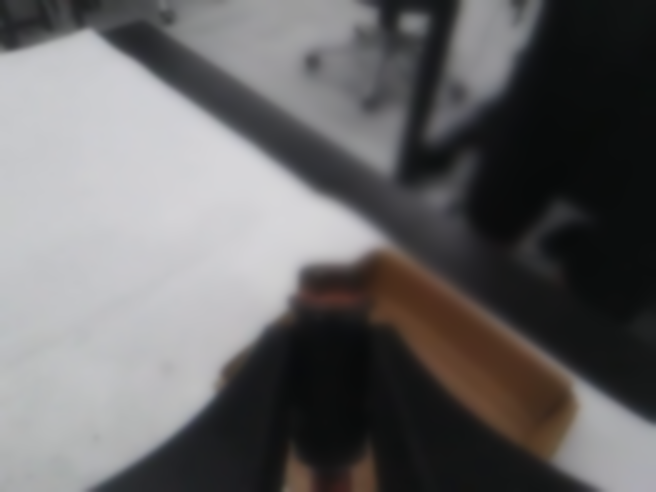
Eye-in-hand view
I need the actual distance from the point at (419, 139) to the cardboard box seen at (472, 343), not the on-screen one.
Best guess: 1.028 metres.

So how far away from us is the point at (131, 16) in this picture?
2.026 metres from the camera.

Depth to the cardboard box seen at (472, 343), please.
The cardboard box seen at (472, 343) sits about 0.324 metres away.

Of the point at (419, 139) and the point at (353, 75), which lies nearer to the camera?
It looks like the point at (419, 139) is nearer.

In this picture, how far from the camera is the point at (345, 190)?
Approximately 0.472 metres.

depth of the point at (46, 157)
0.461 metres.

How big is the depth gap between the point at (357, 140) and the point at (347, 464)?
That's about 1.536 metres.

